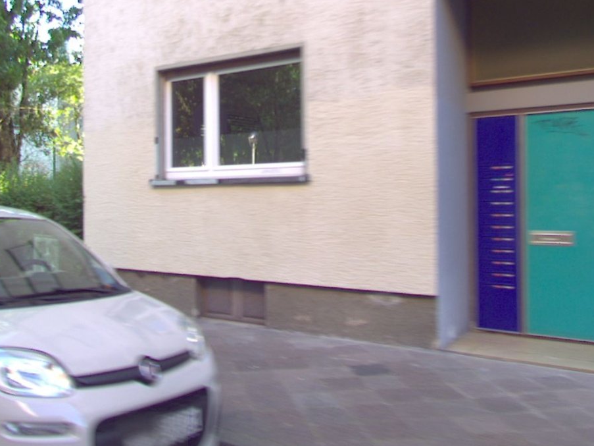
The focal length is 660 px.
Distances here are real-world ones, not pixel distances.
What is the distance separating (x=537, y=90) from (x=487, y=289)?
1845 mm

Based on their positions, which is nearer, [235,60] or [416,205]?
[416,205]

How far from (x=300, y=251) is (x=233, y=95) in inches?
179

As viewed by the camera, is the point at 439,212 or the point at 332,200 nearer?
the point at 439,212

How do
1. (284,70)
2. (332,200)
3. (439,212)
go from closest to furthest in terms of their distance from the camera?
(439,212) → (332,200) → (284,70)

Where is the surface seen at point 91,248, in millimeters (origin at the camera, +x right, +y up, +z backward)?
(-1314, -160, -4084)

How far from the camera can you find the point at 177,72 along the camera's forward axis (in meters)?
7.49

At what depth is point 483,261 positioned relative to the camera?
6.52 metres

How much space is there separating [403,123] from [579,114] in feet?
5.02

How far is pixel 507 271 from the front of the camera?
6.43 meters

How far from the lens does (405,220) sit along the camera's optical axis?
5983mm

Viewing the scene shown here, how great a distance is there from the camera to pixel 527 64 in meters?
6.18

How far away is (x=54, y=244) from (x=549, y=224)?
4423mm

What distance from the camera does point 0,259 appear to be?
178 inches

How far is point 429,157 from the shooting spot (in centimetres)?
585

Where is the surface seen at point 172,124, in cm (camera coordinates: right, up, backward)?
(-148, 112, -760)

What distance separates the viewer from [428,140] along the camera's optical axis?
582 cm

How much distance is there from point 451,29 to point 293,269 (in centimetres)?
264

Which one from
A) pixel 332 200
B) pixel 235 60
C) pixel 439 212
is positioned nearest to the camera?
pixel 439 212

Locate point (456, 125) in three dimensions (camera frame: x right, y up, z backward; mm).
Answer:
(1436, 873, -6180)

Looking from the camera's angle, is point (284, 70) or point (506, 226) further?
point (284, 70)

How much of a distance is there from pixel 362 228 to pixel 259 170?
1383mm

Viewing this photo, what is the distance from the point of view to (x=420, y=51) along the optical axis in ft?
19.1
